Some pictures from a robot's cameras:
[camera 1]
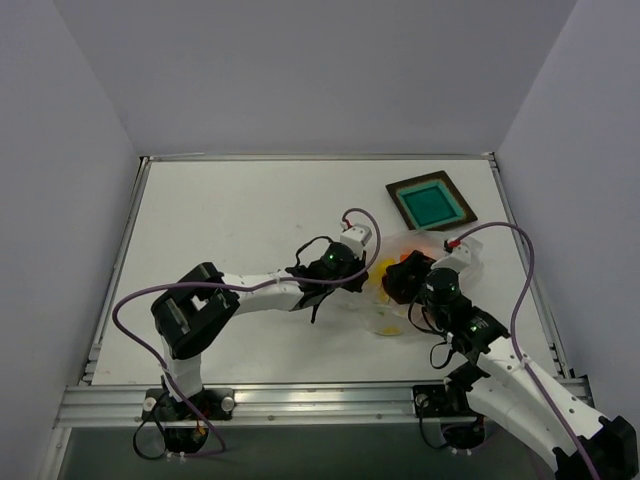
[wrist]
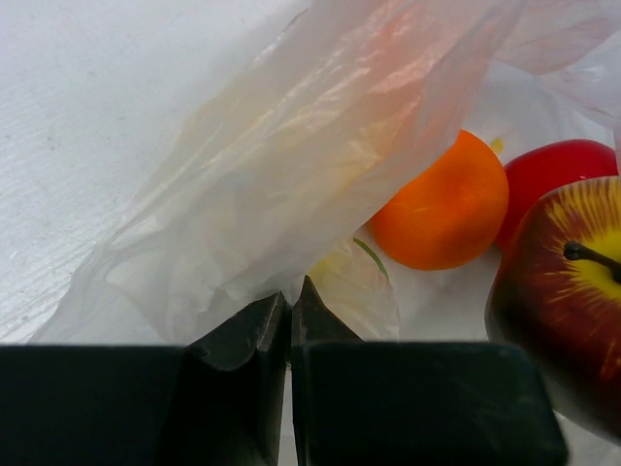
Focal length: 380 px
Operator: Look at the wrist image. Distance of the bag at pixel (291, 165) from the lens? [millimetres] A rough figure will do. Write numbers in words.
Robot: Two hundred ten millimetres.
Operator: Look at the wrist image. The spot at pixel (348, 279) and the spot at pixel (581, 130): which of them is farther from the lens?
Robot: The spot at pixel (581, 130).
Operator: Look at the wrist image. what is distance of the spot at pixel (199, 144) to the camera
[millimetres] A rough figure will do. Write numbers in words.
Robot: Two hundred two millimetres.
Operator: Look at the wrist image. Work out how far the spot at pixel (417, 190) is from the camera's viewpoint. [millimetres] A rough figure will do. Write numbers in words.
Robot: Two hundred two millimetres.
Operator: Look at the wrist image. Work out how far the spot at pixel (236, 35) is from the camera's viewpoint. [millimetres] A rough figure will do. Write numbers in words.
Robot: Two hundred sixteen millimetres.
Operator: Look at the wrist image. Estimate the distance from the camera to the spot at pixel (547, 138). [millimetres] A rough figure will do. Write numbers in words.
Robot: Two hundred eighty-seven millimetres.
